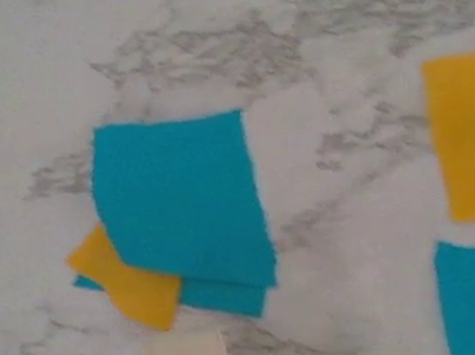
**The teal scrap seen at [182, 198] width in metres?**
0.055 m

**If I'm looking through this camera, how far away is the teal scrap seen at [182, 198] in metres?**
0.228 m

